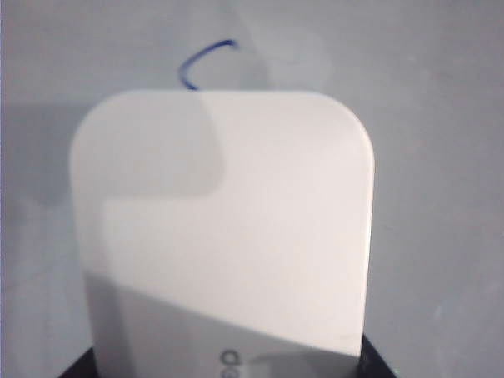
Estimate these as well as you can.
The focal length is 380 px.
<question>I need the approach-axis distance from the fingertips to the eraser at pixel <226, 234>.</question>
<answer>approximately 0.7 cm</answer>
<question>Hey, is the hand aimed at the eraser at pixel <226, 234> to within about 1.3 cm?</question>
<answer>no</answer>
